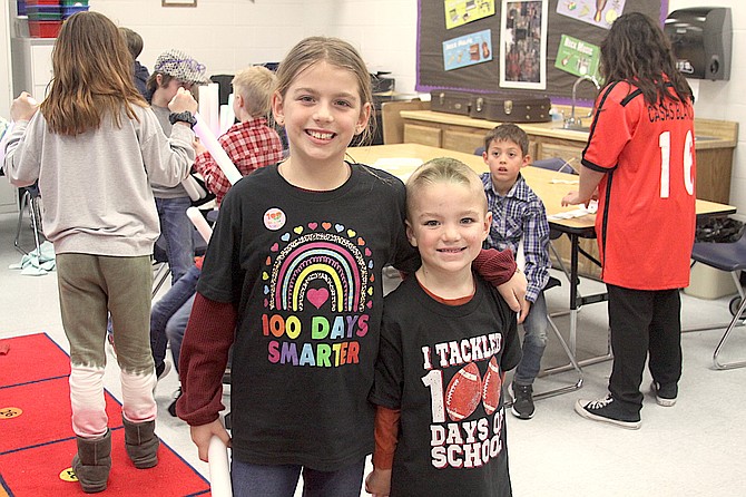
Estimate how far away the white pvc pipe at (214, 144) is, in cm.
302.3
